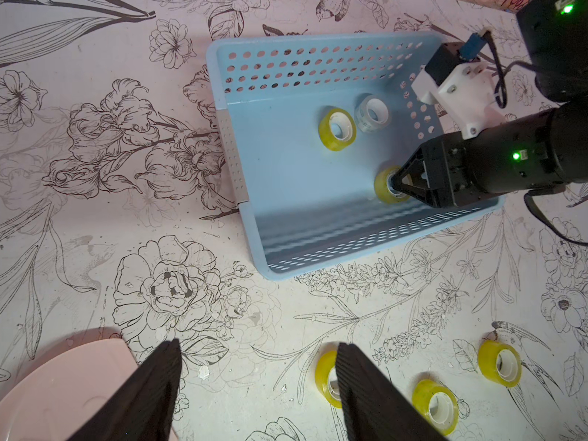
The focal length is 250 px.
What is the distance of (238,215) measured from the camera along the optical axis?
0.915 feet

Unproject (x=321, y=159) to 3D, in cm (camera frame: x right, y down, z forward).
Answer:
(3.3, -7.4, 32.7)

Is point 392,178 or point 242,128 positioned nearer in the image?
point 242,128

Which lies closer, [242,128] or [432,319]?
[242,128]

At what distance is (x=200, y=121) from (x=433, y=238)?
0.341m

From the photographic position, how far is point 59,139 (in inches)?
8.83

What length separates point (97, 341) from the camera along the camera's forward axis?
7.98 inches

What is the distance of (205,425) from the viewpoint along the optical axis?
0.773 feet

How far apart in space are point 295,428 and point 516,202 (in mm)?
448

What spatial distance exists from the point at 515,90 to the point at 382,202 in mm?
352

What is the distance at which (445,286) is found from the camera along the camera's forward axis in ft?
1.198

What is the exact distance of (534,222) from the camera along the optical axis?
0.445m

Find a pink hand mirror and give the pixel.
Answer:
(64, 390)

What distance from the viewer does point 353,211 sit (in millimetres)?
331

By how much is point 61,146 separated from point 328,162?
0.302 metres

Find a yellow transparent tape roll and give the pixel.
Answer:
(337, 129)

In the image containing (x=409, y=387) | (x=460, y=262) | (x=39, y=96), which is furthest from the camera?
(x=460, y=262)

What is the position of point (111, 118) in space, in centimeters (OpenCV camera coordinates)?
(-20.1, -10.6, 24.6)

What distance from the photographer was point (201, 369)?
0.791ft
